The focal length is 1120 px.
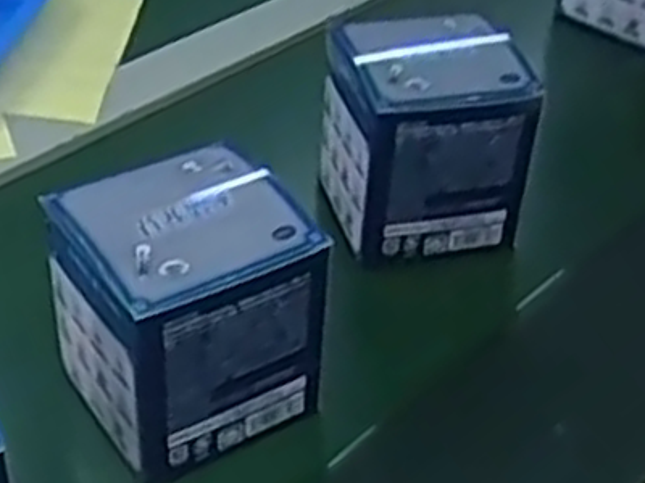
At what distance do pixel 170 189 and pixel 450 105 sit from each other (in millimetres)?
135

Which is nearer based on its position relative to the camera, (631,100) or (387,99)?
(387,99)

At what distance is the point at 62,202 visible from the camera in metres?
0.420

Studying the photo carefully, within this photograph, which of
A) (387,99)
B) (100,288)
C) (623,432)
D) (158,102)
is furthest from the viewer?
(623,432)

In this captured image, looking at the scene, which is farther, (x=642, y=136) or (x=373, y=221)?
(x=642, y=136)

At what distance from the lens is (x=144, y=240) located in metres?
0.402

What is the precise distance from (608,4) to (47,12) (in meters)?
0.349

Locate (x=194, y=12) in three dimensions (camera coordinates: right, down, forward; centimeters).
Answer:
(-8.5, -15.2, 74.6)

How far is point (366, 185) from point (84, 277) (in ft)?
0.524

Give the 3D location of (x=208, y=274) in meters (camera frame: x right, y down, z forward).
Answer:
(-0.040, 0.012, 0.395)

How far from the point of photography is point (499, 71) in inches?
19.99

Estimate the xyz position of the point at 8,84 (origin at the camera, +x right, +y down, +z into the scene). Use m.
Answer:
(-0.173, -0.087, 0.622)

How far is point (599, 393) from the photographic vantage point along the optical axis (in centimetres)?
94.3

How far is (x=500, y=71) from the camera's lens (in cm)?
50.8

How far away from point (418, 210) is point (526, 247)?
1.345 ft

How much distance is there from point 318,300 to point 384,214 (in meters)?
0.107

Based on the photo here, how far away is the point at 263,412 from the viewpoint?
1.463 feet

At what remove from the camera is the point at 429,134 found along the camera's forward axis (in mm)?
496

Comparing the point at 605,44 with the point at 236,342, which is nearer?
the point at 236,342

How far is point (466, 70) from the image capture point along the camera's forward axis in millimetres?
504

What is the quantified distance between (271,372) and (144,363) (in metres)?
0.061

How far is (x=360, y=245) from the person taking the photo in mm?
538

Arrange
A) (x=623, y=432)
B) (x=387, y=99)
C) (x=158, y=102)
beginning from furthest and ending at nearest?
1. (x=623, y=432)
2. (x=158, y=102)
3. (x=387, y=99)
